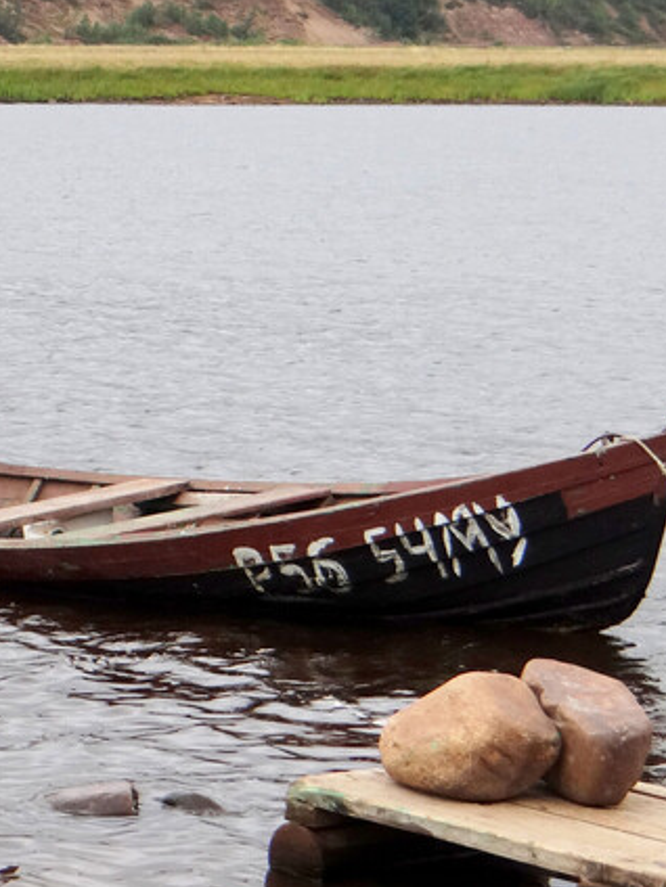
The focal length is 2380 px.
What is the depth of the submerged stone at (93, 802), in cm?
1003.9
